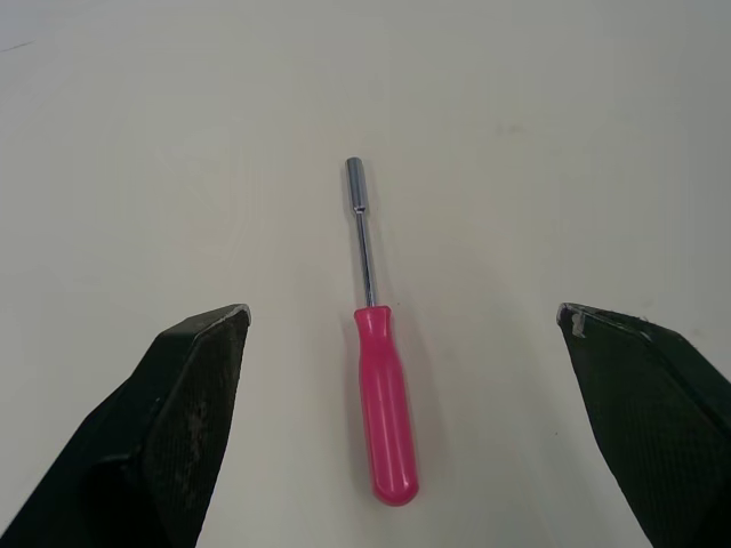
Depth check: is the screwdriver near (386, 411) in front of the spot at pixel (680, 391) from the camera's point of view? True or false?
False

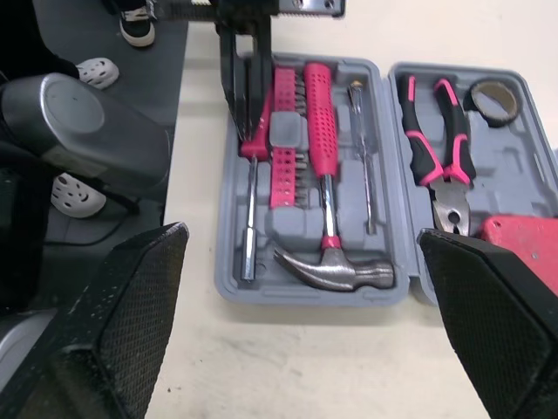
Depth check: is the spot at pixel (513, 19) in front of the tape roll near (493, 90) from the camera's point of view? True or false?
False

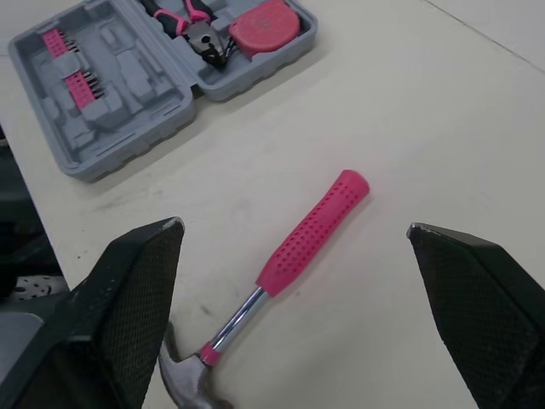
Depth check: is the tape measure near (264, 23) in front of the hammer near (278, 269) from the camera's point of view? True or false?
False

